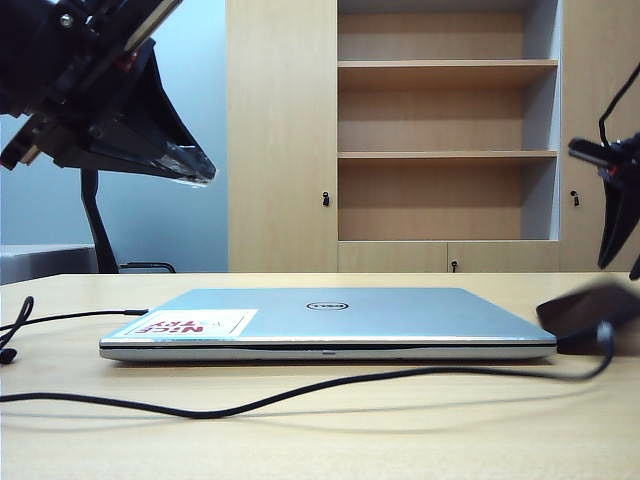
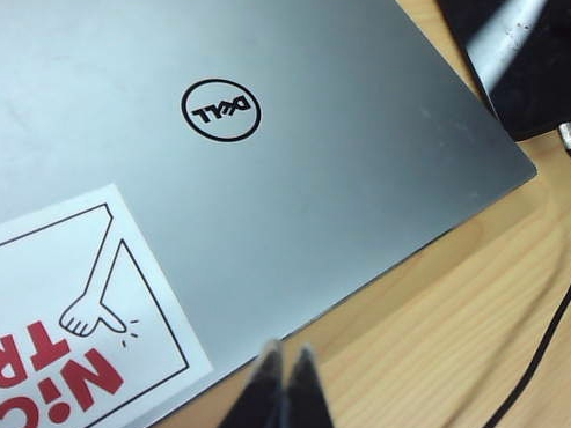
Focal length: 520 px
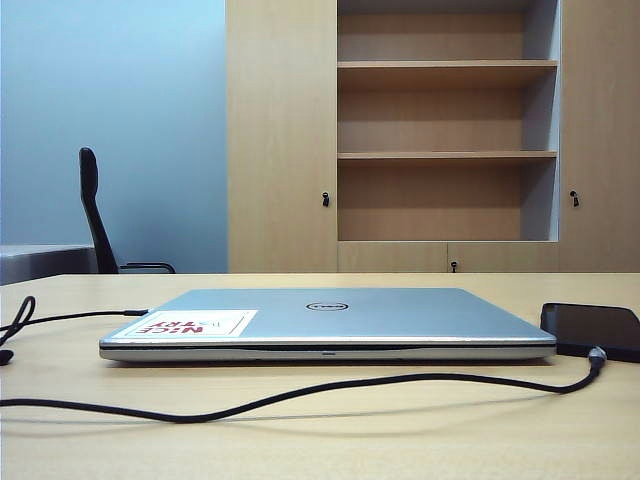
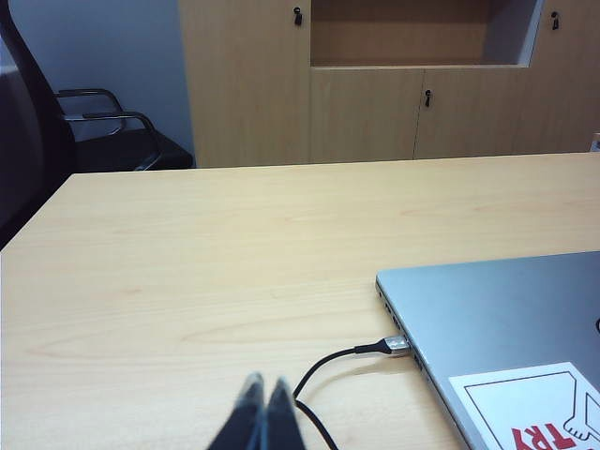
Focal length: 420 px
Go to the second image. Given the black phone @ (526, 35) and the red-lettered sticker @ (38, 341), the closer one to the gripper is the red-lettered sticker.
